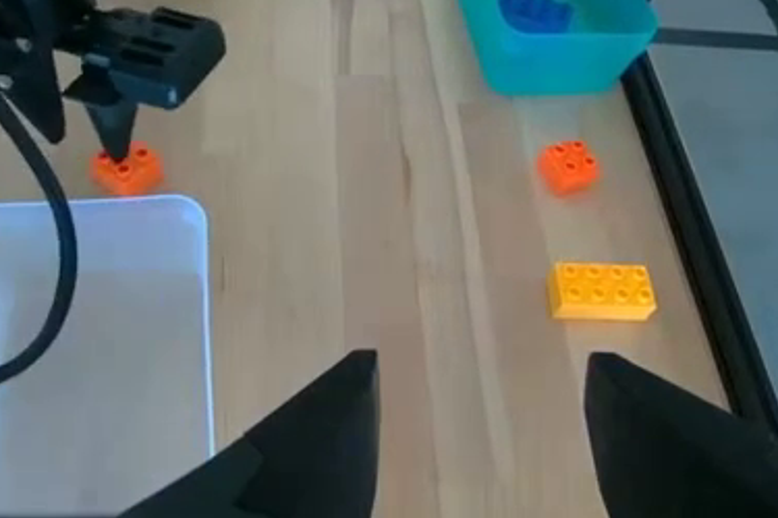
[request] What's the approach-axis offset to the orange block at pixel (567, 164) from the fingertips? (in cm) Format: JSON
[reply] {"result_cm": 39.6}
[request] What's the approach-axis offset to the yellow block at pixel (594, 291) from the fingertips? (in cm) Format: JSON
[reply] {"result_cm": 31.3}
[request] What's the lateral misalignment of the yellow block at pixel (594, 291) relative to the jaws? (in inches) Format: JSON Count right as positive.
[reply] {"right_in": 4.1}
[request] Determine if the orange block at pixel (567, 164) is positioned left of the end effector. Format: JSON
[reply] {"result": false}
